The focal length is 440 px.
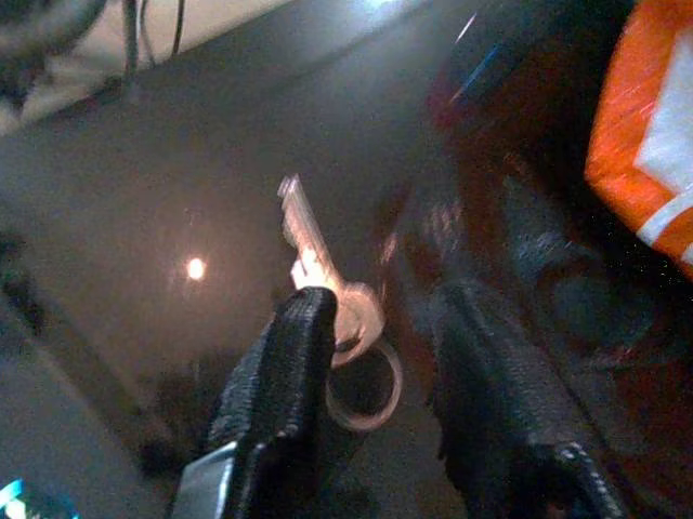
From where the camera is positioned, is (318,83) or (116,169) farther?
(318,83)

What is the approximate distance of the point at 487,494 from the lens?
63mm

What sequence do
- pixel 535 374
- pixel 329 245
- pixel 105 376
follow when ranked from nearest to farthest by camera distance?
pixel 535 374, pixel 105 376, pixel 329 245

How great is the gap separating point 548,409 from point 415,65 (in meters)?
0.150

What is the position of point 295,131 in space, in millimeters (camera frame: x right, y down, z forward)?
(-17, -42, 152)

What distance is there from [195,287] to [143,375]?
27mm

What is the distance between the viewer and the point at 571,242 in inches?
6.56

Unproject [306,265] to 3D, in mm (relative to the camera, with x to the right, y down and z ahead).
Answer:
(-12, 4, 137)

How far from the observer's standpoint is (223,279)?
0.130 meters

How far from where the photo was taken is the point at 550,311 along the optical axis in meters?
0.157

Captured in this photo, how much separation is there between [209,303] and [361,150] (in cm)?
7.4

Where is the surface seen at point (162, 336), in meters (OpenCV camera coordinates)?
(-0.050, 0.023, 0.120)

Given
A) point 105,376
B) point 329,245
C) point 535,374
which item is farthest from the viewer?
point 329,245

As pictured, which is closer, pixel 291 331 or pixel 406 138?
pixel 291 331

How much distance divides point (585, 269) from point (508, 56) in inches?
3.78

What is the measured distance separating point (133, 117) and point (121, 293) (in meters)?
0.057

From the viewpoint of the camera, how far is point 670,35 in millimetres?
135

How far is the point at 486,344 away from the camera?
7.2 centimetres

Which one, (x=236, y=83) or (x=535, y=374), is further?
(x=236, y=83)

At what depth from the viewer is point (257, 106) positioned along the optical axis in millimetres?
152

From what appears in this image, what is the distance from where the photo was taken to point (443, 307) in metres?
0.086

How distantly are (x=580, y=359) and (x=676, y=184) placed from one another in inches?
2.59

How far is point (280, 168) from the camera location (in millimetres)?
146
